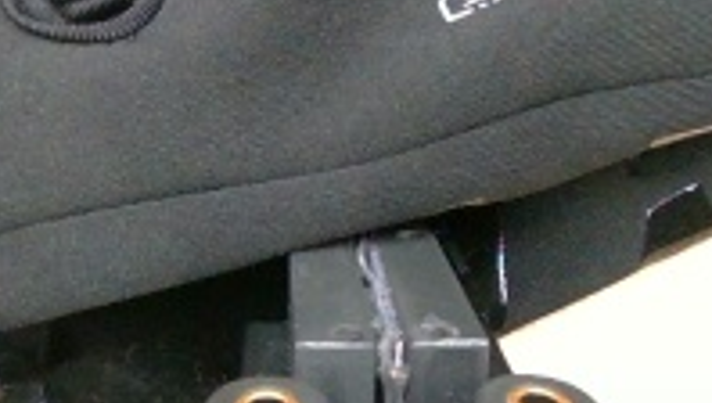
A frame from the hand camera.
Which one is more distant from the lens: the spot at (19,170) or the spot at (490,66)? The spot at (19,170).
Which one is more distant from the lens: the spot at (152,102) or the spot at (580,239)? The spot at (580,239).
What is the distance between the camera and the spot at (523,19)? 0.096 m.
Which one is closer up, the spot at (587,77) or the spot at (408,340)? The spot at (408,340).
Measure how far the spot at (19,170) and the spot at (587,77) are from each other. 0.083 m.
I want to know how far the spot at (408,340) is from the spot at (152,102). 0.054 m.
